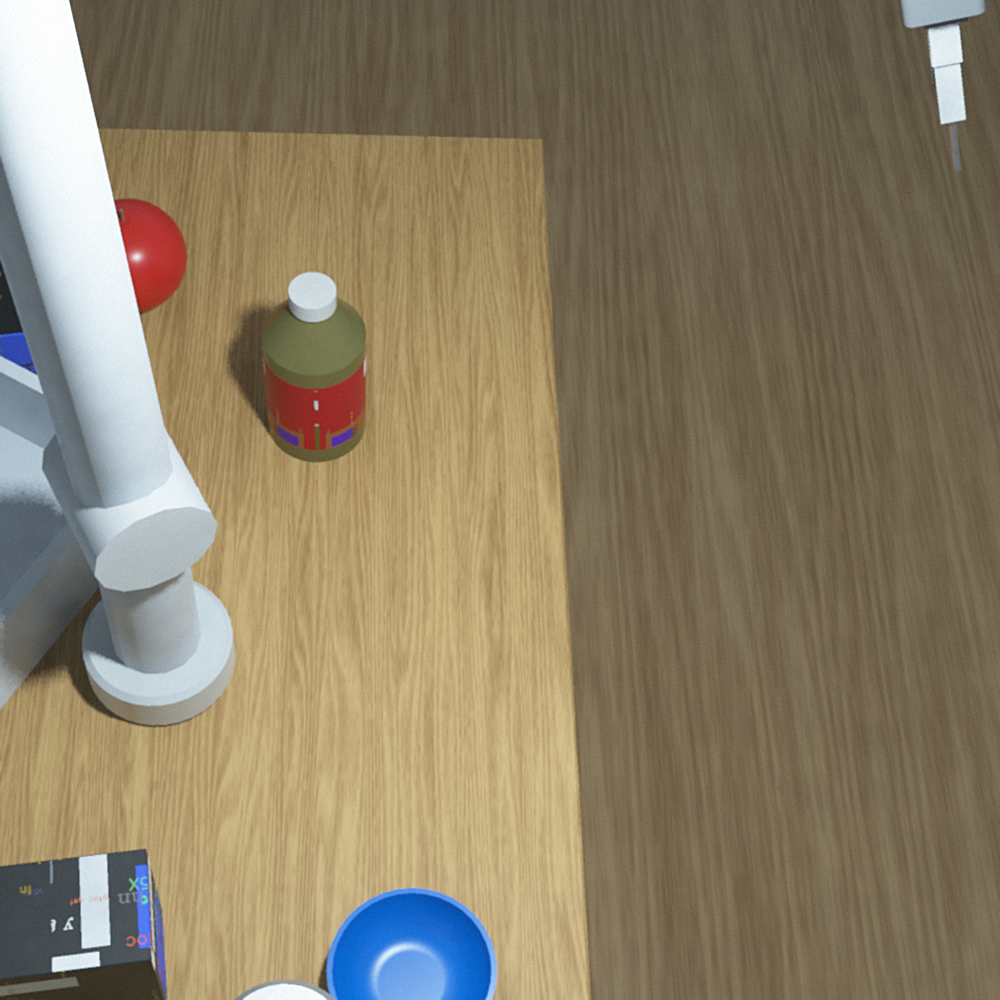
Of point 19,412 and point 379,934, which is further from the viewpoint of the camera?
point 19,412

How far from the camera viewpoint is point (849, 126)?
7.501 ft

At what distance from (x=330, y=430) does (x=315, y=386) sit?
0.171 ft

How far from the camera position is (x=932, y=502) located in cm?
197.8

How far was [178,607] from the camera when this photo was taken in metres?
1.05

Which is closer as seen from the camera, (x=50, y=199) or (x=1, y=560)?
(x=50, y=199)

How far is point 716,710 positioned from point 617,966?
289mm

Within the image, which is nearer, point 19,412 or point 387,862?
point 387,862

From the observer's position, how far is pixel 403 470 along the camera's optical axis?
4.055ft

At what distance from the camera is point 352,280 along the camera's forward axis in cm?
132.5

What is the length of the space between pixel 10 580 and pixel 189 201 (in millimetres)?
346

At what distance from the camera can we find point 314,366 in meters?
1.15

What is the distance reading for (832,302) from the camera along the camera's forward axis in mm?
2126

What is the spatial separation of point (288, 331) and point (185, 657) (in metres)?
0.22

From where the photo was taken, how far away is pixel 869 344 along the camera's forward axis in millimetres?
2094

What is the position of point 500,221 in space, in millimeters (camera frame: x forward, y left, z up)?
(1365, 0, 211)

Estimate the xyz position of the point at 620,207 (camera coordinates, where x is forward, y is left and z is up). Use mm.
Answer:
(2186, -146, 355)
